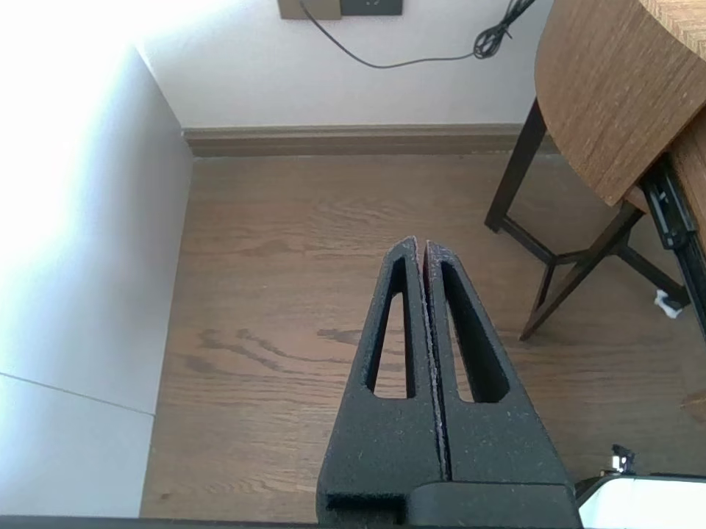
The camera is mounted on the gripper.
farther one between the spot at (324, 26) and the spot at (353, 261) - the spot at (353, 261)
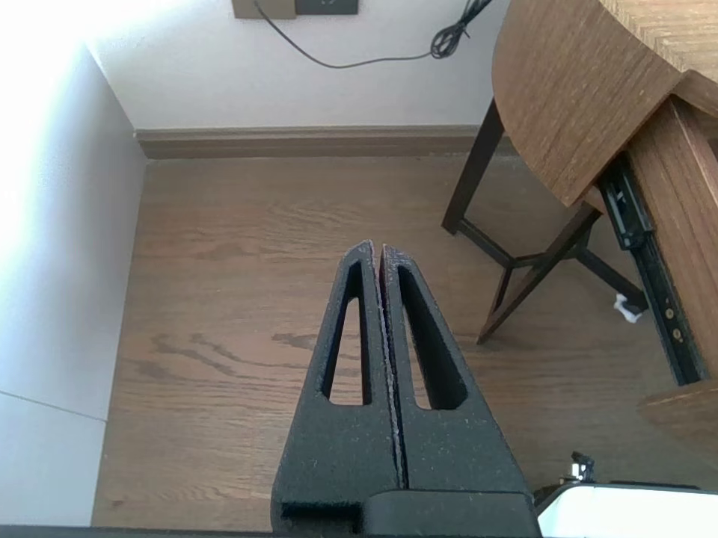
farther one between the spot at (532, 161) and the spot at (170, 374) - the spot at (170, 374)
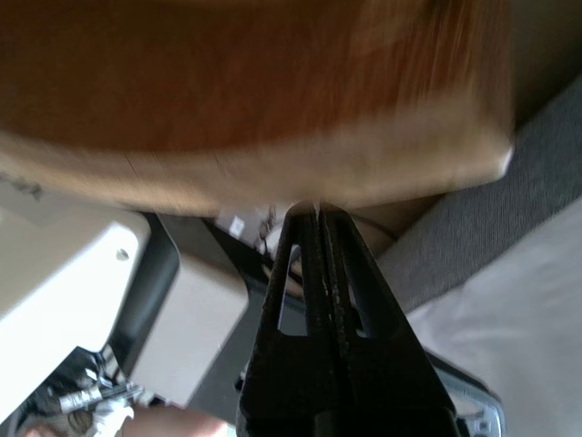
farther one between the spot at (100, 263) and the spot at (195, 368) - the spot at (195, 368)
